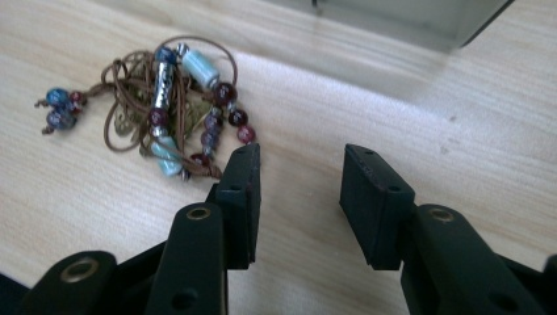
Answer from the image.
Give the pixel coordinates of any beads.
column 167, row 109
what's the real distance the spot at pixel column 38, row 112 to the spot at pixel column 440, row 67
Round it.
about 19 cm
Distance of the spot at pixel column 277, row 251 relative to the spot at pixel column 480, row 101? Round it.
about 10 cm
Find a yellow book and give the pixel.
not visible
